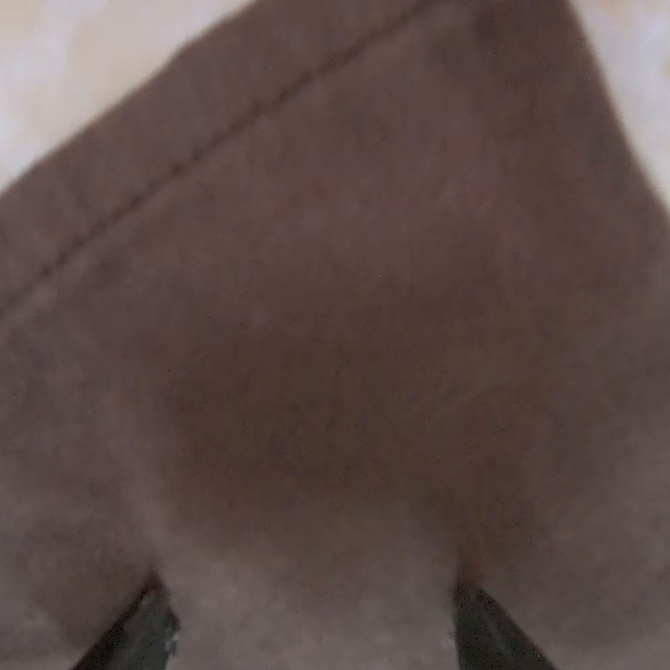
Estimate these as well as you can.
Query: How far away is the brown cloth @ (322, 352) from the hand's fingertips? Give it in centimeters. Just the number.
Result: 5.3
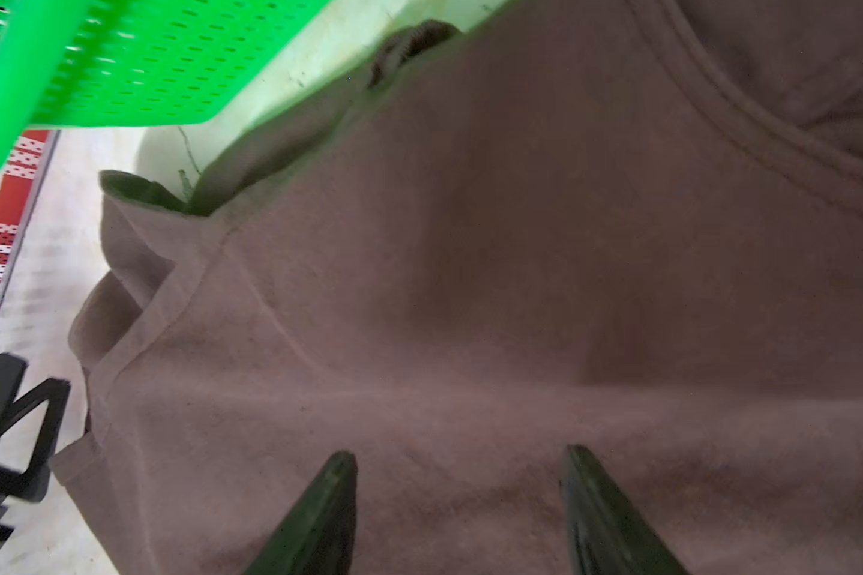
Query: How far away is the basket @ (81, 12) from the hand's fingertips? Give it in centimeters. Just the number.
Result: 15.7
